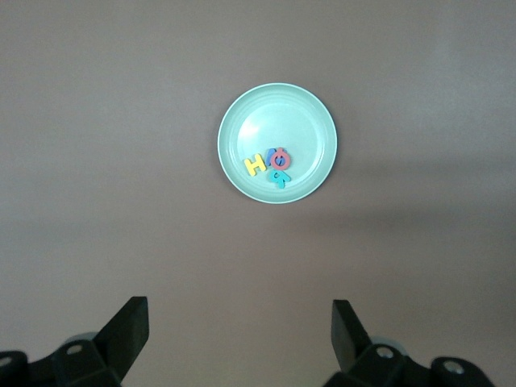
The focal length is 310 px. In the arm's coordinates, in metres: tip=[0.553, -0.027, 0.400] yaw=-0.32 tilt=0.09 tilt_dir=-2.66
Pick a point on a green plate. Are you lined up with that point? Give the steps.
Green plate: at (307, 122)
Where the gripper would land: (268, 198)
Offset right in the image ≈ 0.067 m
Offset up in the image ≈ 0.130 m
Image right, in the arm's axes = (cos(yaw), sin(yaw)) = (cos(-0.32), sin(-0.32)) = (0.949, -0.315)
Image up, in the arm's axes = (-sin(yaw), cos(yaw)) = (0.315, 0.949)
Move = offset right × image right + offset up × image up = 0.067 × (0.949, -0.315) + 0.130 × (0.315, 0.949) = (0.105, 0.102) m
Target = tip + move = (0.553, -0.027) + (0.105, 0.102) = (0.658, 0.075) m
Length of the move = √(0.105² + 0.102²) = 0.146 m
Lined up (within 0.02 m)? 0.146 ≥ 0.02, so no
